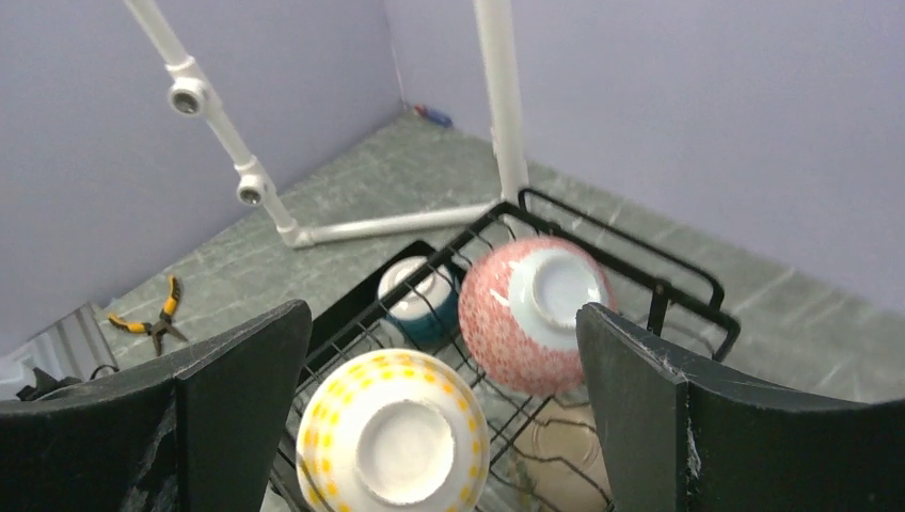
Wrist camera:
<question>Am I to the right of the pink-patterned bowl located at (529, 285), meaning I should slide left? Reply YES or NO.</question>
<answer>NO</answer>
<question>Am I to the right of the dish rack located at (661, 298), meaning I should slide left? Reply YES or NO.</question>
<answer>NO</answer>
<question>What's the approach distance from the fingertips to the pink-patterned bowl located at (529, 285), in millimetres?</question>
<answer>91 millimetres more.</answer>
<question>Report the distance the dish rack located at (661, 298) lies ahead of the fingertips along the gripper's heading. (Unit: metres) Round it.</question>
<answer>0.11 metres along the approach axis.</answer>
